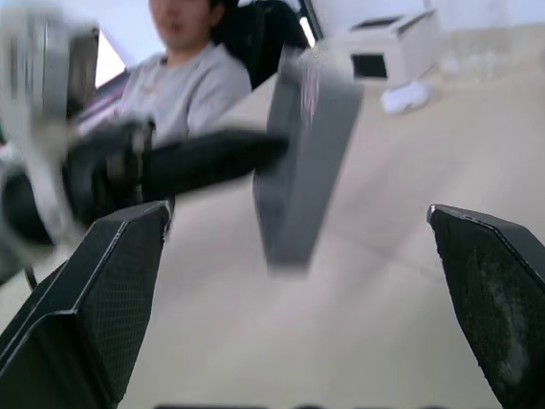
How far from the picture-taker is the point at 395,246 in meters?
0.303

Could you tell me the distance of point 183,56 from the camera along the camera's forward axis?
3.312 ft

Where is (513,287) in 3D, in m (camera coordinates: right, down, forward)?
(0.044, 0.015, 0.068)

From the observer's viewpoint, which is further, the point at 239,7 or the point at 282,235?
the point at 239,7

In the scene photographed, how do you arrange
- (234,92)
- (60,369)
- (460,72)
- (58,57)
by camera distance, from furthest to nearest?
1. (234,92)
2. (460,72)
3. (58,57)
4. (60,369)

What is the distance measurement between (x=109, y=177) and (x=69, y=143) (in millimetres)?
22

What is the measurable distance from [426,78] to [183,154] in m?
0.431

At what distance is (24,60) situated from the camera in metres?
0.135

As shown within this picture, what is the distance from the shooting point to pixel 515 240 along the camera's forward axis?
72mm

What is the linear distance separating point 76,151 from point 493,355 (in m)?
0.160

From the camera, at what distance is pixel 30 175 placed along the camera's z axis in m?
0.150

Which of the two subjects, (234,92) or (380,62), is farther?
(234,92)

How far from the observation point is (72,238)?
159mm

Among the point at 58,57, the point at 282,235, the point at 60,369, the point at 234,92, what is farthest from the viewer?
the point at 234,92

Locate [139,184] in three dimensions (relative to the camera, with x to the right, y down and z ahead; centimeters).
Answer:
(-5.9, -0.9, 16.5)

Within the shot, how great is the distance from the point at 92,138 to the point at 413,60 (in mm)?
448

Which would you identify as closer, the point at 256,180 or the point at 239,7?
the point at 256,180

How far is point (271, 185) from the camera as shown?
17.6 cm

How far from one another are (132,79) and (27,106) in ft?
3.683

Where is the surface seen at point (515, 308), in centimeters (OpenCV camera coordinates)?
(4.4, 1.9, 6.8)

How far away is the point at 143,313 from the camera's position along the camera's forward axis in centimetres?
8.3

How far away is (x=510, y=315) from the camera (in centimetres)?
6.9

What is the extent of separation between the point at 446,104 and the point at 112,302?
448 mm
